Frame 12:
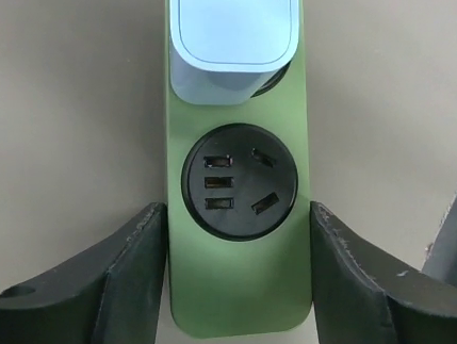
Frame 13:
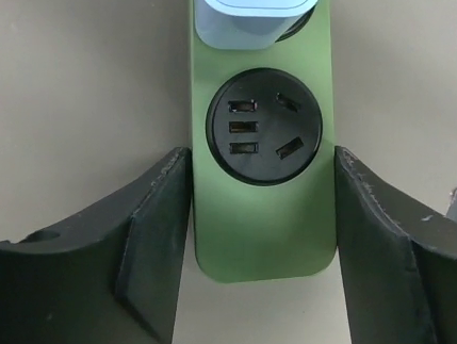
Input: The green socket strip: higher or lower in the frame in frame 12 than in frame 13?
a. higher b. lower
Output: b
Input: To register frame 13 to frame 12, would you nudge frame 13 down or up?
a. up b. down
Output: b
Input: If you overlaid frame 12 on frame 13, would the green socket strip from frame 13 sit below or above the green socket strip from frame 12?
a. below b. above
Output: b
